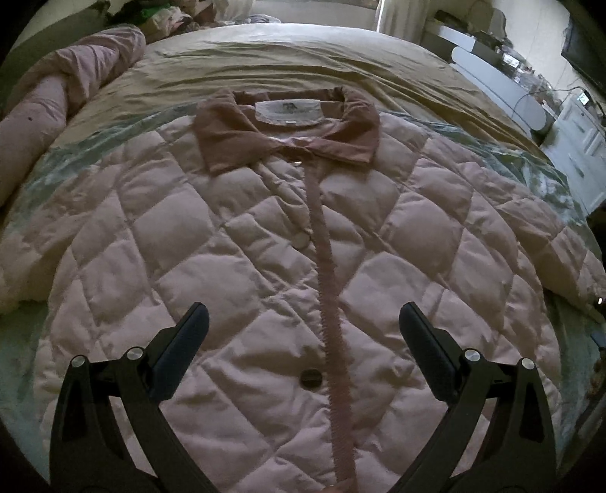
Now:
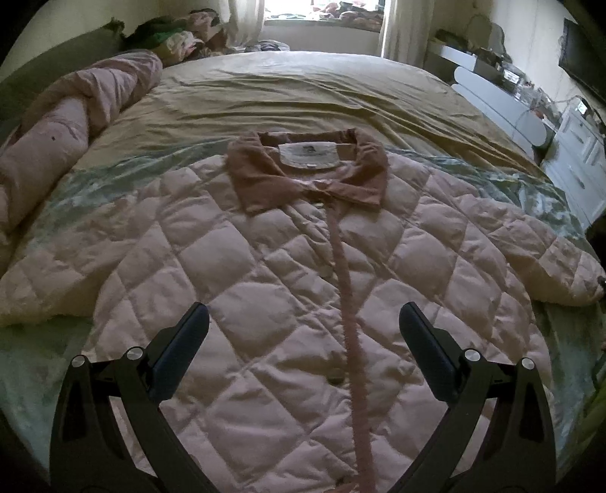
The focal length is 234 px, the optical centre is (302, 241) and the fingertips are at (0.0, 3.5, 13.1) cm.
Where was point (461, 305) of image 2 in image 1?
[469, 287]
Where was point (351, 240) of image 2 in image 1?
[334, 204]
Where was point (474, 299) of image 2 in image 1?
[484, 281]
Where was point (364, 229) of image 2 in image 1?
[351, 191]
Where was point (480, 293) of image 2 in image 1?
[490, 274]
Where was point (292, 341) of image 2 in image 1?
[254, 330]
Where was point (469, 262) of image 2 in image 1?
[476, 237]
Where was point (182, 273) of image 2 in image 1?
[134, 245]
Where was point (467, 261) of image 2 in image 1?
[474, 235]
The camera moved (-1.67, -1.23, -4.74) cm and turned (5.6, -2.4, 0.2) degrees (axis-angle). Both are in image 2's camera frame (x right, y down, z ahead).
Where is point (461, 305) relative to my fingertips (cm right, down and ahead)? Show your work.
In image 1: (469, 287)
Lens distortion: too large to triangulate
Depth by eye ~ 19.2 cm
Right of the camera ~ 16.2 cm
Down from the camera ~ 6.5 cm
Offset = (right, down, depth) - fingertips = (16.2, 6.5, 19.2) - (0.0, 3.5, 13.1) = (16.2, 3.0, 6.1) cm
Would closing now pinch that exact spot? no
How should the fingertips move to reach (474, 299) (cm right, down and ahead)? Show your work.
In image 1: (484, 281)
Lens distortion: large, but it has little effect on this depth
With the camera's turn undone = (484, 281) rotated by (-5.6, 2.4, -0.2) degrees = (505, 306)
Disparity in x = 505 - 474 = 31 px
Pixels from centre = 505 - 302 = 203 px
Depth = (focal length * move right - pixels from centre * move ahead) / disparity = (234 * (-1.67) - 203 * (-4.74)) / 31 = (-390.78 - (-962.22)) / 31 = 571.44 / 31 = 18.4 cm
Right of the camera ~ 17.5 cm
Down from the camera ~ 5.9 cm
Offset = (right, down, depth) - fingertips = (17.5, 5.9, 18.4) - (0.0, 3.5, 13.1) = (17.5, 2.4, 5.3) cm
Would closing now pinch that exact spot? no
